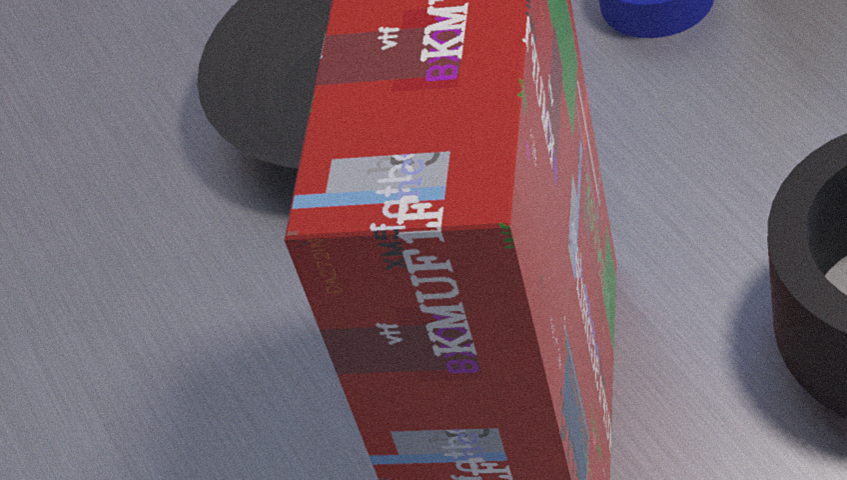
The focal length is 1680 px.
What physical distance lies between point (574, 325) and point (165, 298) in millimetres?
223

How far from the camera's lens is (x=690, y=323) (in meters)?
0.612

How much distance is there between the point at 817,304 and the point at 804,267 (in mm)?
16

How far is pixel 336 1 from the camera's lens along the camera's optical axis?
0.465 metres

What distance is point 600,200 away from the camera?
594 millimetres

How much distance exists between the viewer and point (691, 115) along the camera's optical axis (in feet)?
2.232

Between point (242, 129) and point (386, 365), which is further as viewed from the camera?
point (242, 129)

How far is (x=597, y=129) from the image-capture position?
0.686 meters

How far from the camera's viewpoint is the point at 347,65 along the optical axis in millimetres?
447

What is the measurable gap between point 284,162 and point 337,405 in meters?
0.109

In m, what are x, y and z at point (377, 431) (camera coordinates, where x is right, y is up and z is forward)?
(-0.013, -0.053, 0.469)

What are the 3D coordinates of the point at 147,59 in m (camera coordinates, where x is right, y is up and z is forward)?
(-0.127, 0.083, 0.772)

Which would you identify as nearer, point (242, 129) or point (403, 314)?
point (403, 314)

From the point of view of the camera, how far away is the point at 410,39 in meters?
0.448

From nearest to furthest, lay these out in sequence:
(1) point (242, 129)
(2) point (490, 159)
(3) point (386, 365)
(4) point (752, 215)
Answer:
(2) point (490, 159) → (3) point (386, 365) → (4) point (752, 215) → (1) point (242, 129)

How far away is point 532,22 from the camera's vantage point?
1.489ft

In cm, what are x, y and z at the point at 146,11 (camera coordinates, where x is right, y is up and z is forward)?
(-13.1, 10.8, 79.6)

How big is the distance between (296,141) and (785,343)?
23.1 centimetres

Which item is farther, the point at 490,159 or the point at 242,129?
the point at 242,129

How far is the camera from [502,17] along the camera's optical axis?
44.7 centimetres

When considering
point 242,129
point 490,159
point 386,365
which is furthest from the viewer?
point 242,129

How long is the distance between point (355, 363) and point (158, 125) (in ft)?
1.055

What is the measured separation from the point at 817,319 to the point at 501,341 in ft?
0.507
